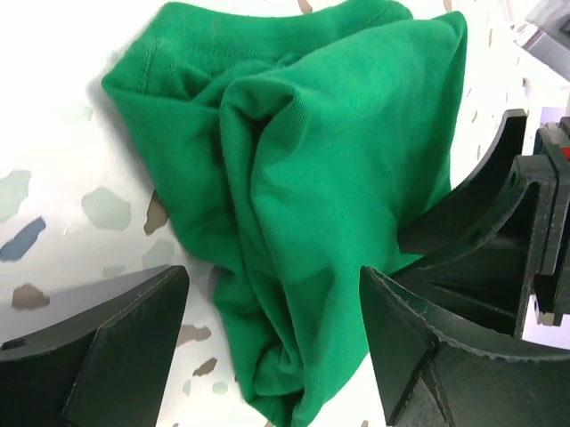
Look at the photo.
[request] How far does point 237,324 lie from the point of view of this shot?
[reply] 17.0 cm.
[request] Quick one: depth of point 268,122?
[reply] 12.7 cm.
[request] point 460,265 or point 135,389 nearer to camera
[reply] Point 135,389.
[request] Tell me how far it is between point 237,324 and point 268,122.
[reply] 9.9 cm.
